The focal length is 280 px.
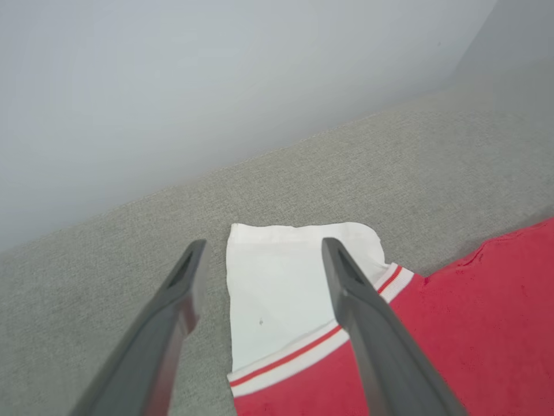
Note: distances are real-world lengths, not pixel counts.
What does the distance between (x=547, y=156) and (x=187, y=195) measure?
0.419 meters

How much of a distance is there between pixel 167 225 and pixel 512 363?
30.5 centimetres

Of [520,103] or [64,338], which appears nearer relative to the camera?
[64,338]

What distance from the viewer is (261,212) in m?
0.275

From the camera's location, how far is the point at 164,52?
296 millimetres

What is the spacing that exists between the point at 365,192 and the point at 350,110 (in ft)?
0.851

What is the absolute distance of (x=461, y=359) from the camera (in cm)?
21.2

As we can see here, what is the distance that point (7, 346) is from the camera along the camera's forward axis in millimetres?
215

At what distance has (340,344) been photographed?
21.5 centimetres

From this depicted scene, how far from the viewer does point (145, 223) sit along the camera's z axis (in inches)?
10.70

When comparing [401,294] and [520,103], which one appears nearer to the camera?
[401,294]

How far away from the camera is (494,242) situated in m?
0.263

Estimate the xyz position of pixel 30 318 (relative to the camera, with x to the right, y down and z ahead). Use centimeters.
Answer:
(-20.5, 9.2, 22.6)

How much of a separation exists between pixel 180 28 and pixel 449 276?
1.139 ft

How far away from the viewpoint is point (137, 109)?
13.37 inches

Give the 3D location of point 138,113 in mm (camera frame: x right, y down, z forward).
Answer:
(-174, -118, 346)

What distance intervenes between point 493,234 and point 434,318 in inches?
4.31

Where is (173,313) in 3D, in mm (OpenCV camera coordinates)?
(-27, 28, 74)

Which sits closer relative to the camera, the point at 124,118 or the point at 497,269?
the point at 497,269

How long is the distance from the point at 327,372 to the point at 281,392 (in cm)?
3.5

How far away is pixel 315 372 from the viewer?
20.6 cm
